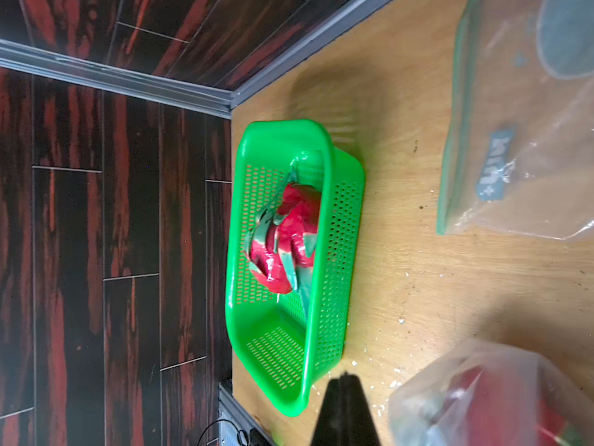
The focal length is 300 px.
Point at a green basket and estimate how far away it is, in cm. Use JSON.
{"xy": [285, 344], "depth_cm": 53.6}
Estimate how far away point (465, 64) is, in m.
0.319
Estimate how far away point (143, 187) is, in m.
0.744
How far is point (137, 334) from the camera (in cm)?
74.0
